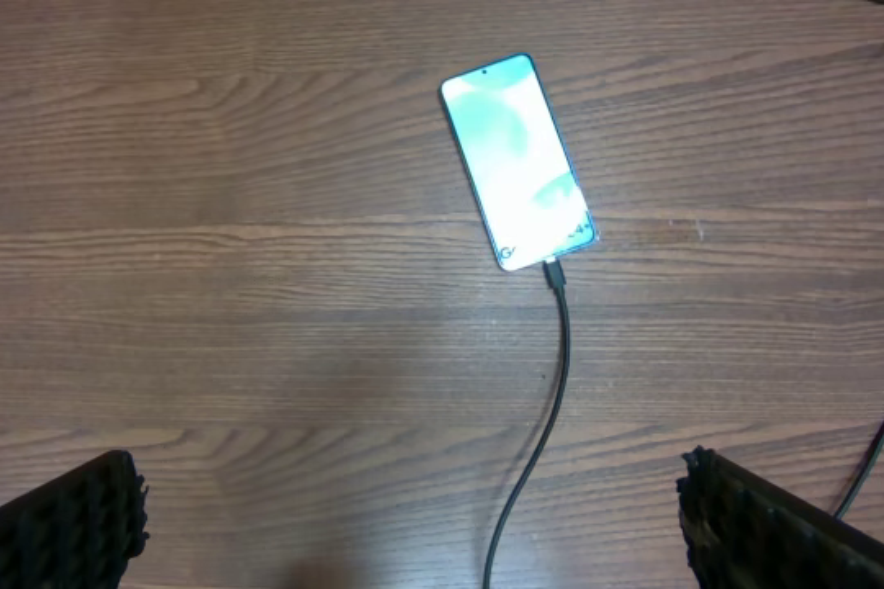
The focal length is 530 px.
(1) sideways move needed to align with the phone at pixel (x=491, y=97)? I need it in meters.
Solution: 0.072 meters right, roughly.
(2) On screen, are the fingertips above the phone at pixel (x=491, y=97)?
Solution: No.
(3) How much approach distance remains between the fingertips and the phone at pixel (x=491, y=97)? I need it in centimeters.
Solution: It's 36.1 centimeters.
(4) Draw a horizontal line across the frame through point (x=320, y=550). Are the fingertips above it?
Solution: Yes.
